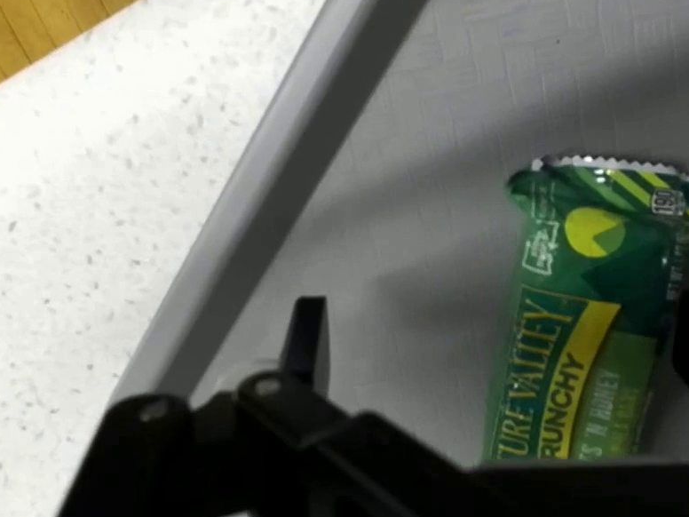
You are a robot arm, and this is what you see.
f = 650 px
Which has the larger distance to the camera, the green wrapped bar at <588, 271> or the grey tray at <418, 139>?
It would be the grey tray.
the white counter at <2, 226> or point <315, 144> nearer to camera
Point <315, 144> is the nearer one.
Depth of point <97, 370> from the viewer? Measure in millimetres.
It's roughly 232mm from the lens.
